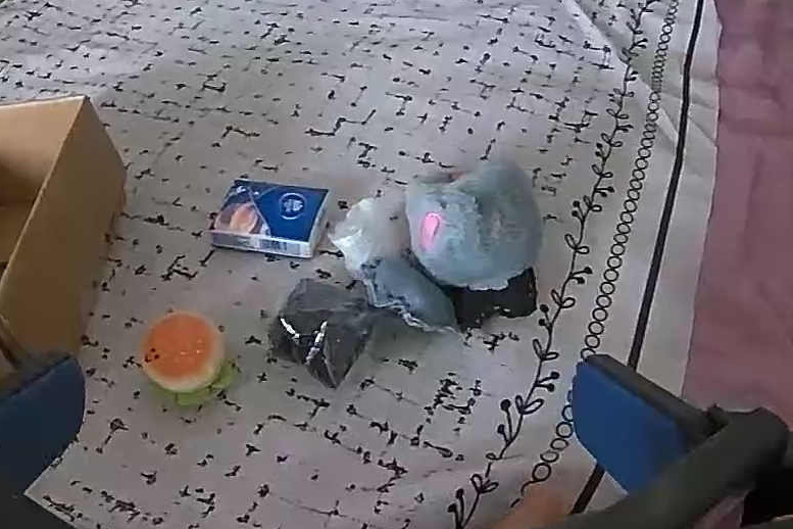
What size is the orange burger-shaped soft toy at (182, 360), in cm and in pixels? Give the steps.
Real size ≈ 4.7 cm
Opposite edges: (161, 389), (211, 321)
Size in the image = √((211 - 161)² + (389 - 321)²) = 84 px
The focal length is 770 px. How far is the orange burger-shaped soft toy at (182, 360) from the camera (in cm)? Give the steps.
Distance = focal length × real size / size in the image = 770 × 4.7 / 84 = 43.1 cm
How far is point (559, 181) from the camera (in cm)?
52.5
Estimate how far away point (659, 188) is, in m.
0.52
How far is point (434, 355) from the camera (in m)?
0.43
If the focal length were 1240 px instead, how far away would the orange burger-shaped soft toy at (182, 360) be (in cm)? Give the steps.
Distance = focal length × real size / size in the image = 1240 × 4.7 / 84 = 69.4 cm
